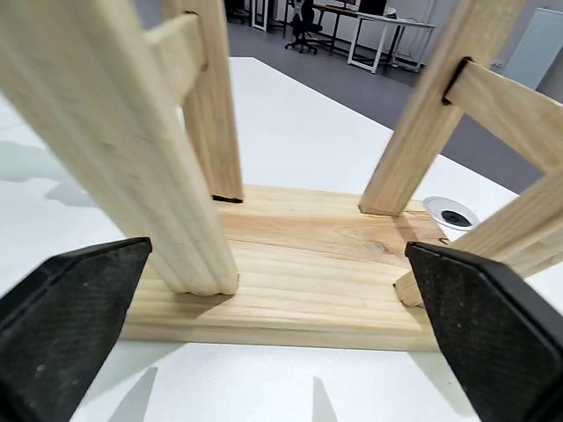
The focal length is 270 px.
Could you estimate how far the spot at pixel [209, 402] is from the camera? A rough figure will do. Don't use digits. One hundred thirty-five millimetres
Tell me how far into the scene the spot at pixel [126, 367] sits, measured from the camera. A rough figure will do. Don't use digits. One hundred forty-two millimetres
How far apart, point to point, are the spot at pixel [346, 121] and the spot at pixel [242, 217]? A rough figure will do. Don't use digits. Three hundred forty-nine millimetres
